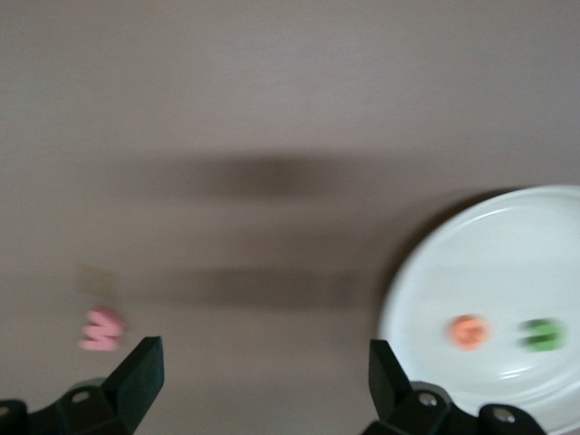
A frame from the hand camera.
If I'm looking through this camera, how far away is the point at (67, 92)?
23.2 cm
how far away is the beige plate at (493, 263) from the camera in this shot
25.3 cm
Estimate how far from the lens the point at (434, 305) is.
26.1 cm
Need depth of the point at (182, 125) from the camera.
23.6 cm
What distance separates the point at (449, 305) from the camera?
26.2 cm
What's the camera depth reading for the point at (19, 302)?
27.1 cm
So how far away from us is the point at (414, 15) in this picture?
21.8 cm
